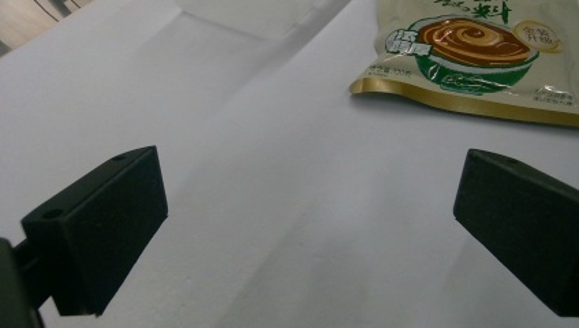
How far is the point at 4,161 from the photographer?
214mm

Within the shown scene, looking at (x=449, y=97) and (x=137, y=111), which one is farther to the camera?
(x=137, y=111)

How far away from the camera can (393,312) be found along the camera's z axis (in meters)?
0.12

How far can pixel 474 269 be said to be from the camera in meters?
0.12

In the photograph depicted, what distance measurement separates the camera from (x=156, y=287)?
14.4 centimetres

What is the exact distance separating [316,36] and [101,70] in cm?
18.7

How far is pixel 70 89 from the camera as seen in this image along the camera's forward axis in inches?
9.81

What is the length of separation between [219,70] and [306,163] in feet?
0.37

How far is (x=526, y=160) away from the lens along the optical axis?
144 millimetres

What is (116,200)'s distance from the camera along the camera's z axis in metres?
0.07

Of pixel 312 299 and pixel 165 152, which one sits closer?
pixel 312 299

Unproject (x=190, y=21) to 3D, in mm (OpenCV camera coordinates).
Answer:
(-92, -133, 274)

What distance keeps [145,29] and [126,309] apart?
249mm

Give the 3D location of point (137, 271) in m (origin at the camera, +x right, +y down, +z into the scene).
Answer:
(-0.078, 0.055, 0.150)

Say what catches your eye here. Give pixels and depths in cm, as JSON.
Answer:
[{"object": "pouch", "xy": [478, 55], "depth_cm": 16.5}]

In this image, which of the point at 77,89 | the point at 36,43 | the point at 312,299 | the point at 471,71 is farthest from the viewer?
the point at 36,43

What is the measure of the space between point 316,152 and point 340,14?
0.438 ft

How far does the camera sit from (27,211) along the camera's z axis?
185 millimetres
